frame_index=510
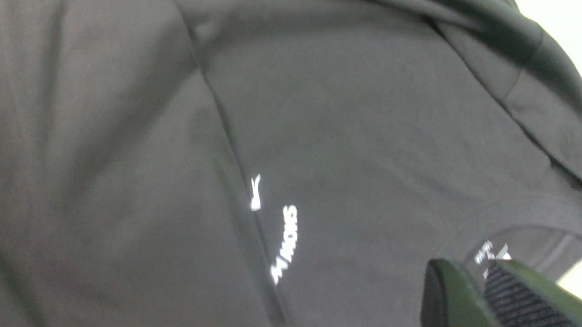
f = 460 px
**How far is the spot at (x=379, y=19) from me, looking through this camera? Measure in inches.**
13.6

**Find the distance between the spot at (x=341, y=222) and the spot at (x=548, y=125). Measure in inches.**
7.9

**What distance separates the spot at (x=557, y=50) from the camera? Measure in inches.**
14.5

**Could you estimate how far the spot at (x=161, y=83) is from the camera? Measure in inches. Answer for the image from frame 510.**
11.1

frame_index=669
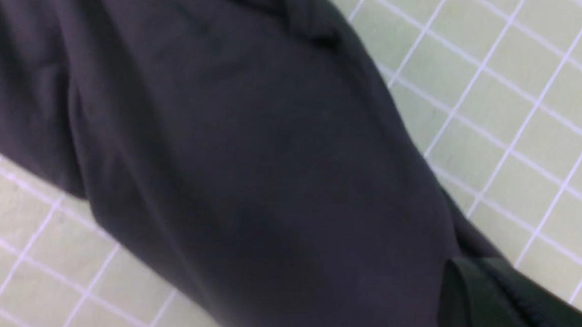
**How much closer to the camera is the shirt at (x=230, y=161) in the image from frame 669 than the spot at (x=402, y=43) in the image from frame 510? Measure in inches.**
1.9

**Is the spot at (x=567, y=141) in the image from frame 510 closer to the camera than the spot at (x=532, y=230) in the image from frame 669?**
no

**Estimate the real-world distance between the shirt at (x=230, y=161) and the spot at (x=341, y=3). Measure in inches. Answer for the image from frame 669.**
5.4

